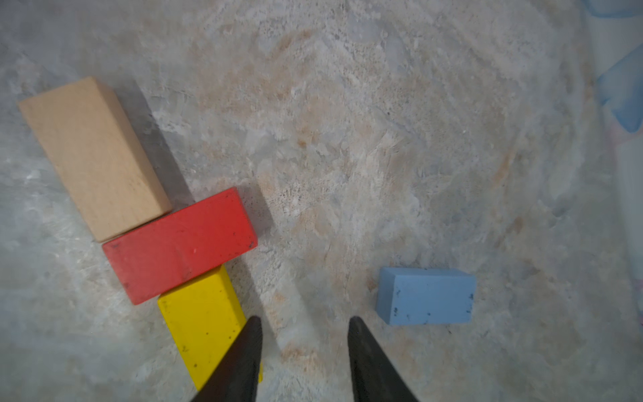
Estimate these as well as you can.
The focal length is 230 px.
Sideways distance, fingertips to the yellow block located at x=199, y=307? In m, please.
0.053 m to the left to line up with the yellow block located at x=199, y=307.
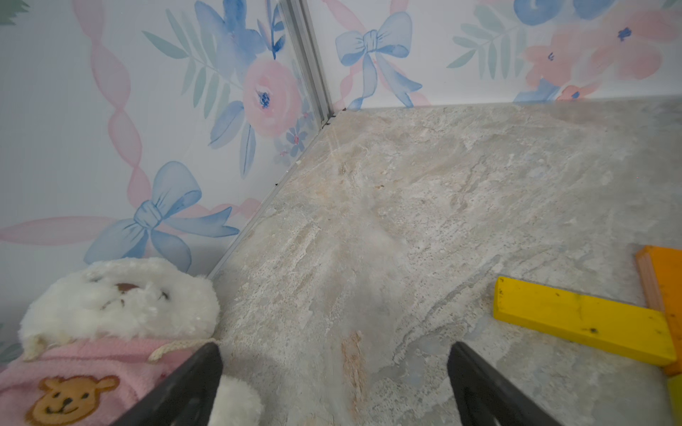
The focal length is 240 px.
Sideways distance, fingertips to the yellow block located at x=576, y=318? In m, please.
0.163 m to the right to line up with the yellow block located at x=576, y=318.
